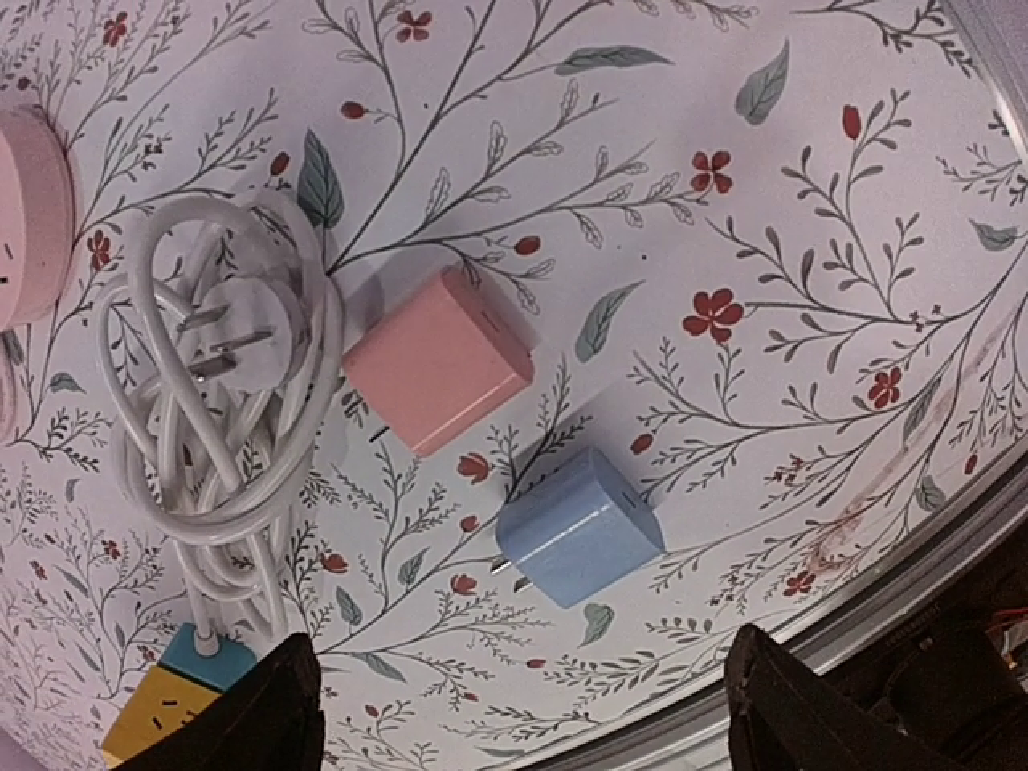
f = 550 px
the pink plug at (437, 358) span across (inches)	1.8
